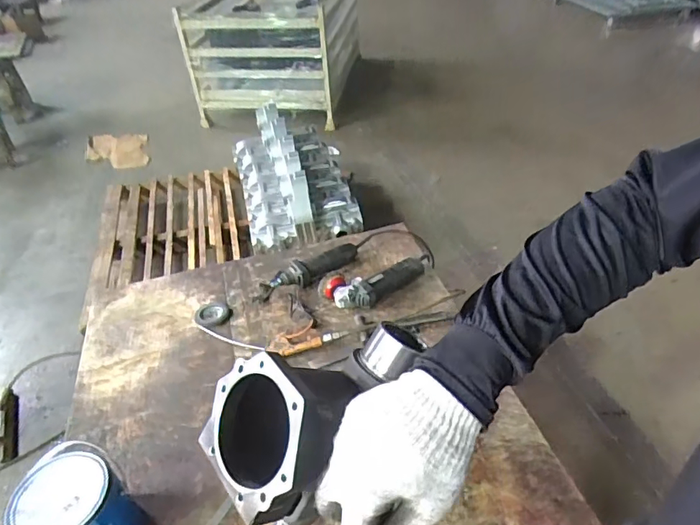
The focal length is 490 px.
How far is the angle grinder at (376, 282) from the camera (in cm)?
131.0
